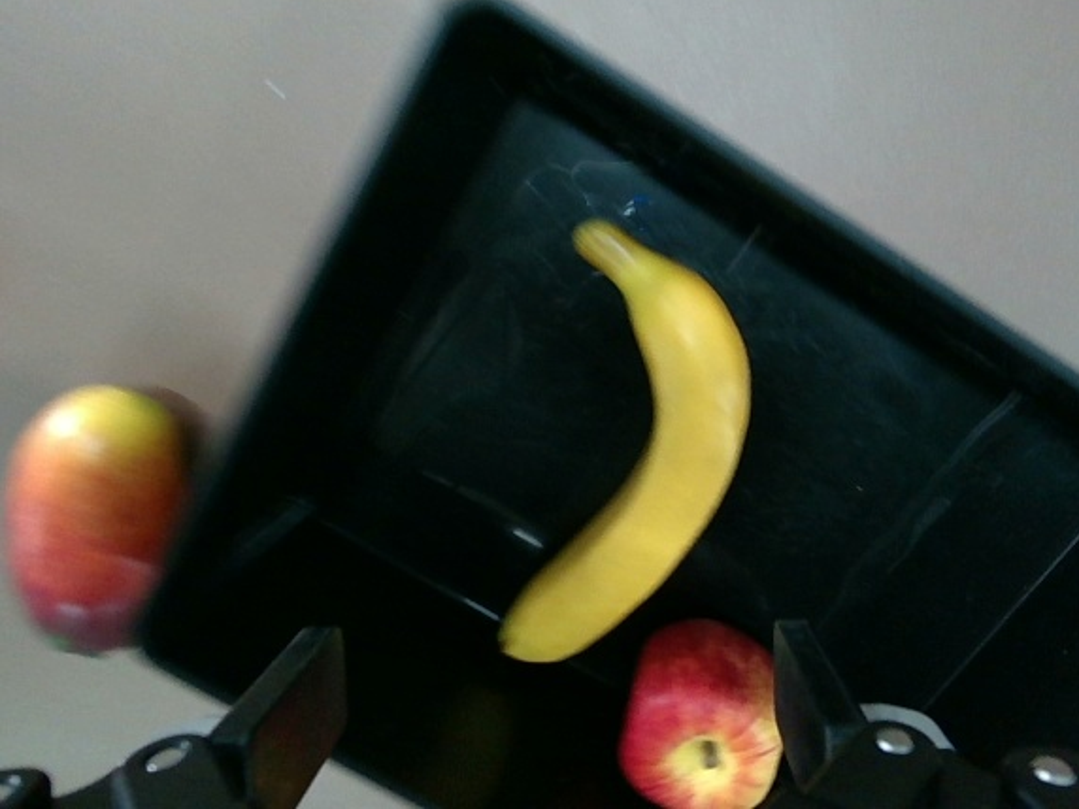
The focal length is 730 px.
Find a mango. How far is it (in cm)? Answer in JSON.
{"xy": [85, 506], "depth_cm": 28.8}
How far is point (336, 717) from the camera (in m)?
0.146
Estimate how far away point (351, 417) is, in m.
0.322
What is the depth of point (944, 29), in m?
0.270
